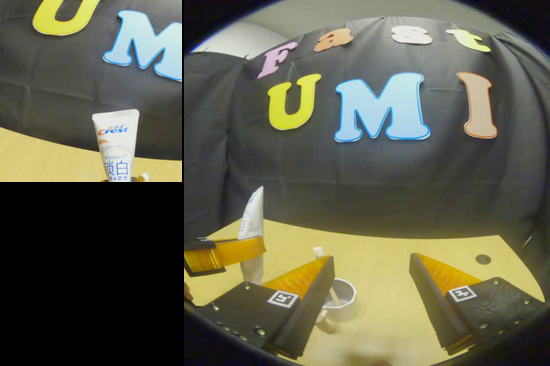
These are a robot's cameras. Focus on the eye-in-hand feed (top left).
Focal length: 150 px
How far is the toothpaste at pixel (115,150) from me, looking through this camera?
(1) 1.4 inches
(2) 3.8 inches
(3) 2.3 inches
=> (2)
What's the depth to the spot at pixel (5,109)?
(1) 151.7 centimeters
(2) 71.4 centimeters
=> (2)
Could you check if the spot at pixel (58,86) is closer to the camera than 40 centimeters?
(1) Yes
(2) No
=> (2)
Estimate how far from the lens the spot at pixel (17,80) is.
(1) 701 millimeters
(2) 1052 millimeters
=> (1)
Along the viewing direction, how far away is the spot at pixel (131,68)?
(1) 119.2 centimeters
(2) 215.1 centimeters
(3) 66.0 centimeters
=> (3)
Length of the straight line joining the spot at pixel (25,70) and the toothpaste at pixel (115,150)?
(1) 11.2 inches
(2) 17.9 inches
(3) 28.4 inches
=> (3)
